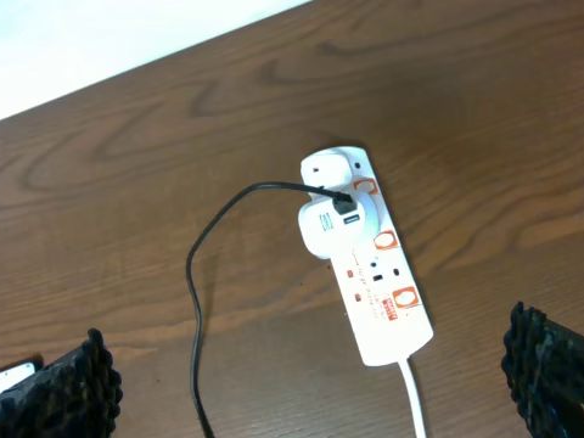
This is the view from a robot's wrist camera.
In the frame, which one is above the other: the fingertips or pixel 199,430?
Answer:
the fingertips
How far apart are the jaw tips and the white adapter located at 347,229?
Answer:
0.246 m
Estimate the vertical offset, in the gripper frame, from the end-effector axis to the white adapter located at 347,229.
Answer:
down 0.078 m
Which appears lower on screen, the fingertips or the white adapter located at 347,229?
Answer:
the fingertips
